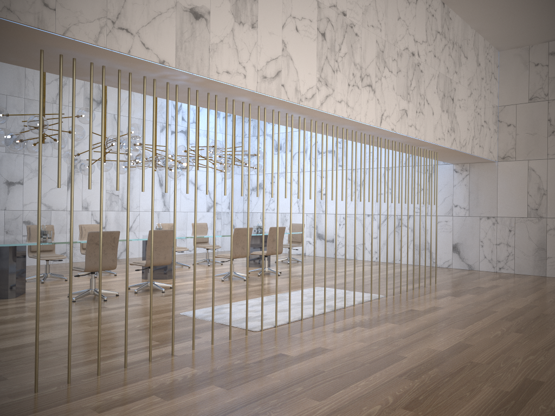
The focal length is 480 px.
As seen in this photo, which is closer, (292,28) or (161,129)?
(292,28)

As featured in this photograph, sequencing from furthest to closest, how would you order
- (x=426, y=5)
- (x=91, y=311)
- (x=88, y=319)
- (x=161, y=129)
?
(x=161, y=129) → (x=426, y=5) → (x=91, y=311) → (x=88, y=319)

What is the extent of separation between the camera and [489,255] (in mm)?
10952

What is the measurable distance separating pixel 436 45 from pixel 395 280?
4.34 metres

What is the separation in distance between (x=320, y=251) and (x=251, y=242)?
343 centimetres

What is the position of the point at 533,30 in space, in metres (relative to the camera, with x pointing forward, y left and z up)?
(9.62, -5.12, 3.55)

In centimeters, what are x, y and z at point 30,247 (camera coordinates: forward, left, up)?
(872, 448, -72)

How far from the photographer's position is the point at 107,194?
1227 centimetres

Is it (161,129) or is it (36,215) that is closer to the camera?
(36,215)

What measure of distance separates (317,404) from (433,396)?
87 centimetres

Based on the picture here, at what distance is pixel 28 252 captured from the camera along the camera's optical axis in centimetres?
869

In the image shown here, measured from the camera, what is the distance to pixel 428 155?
991 centimetres

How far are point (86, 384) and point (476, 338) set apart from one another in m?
3.82

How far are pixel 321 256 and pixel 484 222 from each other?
184 inches

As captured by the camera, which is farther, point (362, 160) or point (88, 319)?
point (362, 160)

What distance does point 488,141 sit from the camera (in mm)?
10352

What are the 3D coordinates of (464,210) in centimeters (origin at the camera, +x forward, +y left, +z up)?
(1132, -441, -6)

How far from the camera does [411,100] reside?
7448 mm

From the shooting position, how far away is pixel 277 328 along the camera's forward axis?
5388mm

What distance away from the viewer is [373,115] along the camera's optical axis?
21.5ft

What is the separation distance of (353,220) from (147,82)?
31.3 ft

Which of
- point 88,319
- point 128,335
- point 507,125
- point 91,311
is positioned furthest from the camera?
point 507,125

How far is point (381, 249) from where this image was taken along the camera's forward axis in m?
12.7
